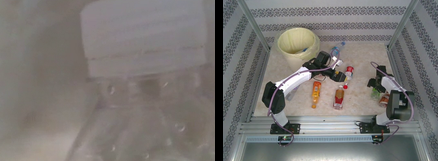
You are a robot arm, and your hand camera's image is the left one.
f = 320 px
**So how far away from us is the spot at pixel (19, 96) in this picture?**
0.121 meters

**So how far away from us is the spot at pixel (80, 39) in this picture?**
0.118 meters

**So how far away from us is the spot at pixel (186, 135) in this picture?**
0.105 meters

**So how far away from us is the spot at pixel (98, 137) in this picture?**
0.116 meters

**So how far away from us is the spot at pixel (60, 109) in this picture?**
0.121 meters

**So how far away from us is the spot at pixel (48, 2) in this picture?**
0.118 meters

